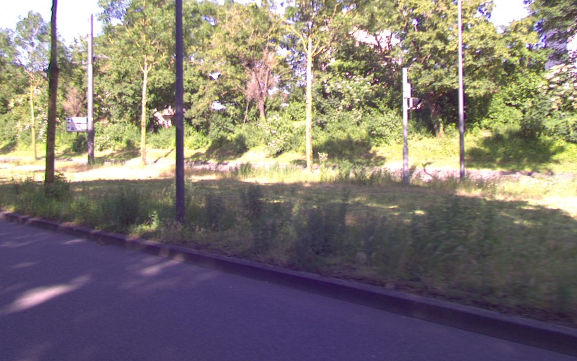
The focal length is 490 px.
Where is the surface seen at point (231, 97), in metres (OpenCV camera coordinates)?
(-4.68, -6.56, 39.82)

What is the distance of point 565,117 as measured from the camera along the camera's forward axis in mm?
22860

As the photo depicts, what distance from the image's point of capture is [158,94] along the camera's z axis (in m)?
38.3

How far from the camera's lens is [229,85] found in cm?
3686

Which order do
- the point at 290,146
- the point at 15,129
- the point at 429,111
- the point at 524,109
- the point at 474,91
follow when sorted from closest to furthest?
the point at 474,91, the point at 524,109, the point at 429,111, the point at 290,146, the point at 15,129

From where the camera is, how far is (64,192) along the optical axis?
10421 millimetres

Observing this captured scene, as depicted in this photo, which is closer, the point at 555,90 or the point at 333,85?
the point at 555,90

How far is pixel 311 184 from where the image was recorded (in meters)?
15.6

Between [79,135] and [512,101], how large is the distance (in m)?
39.1

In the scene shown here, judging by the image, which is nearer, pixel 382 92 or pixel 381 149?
pixel 381 149

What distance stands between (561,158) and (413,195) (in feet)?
43.5

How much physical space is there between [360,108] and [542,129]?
1132cm

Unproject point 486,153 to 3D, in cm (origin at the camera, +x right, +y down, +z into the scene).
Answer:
(925, -126, 2361)

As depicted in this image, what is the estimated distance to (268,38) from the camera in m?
32.9

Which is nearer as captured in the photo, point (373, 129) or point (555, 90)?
point (555, 90)

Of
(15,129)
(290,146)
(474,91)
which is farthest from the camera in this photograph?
(15,129)

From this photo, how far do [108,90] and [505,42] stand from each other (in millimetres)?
28263

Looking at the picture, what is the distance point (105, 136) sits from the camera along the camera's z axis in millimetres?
44899

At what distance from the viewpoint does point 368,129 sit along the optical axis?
28.6 m

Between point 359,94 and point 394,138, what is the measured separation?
175 inches

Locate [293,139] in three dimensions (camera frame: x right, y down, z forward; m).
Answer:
(0.29, -2.52, 30.62)

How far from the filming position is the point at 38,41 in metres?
30.7

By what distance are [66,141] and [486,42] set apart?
4223cm
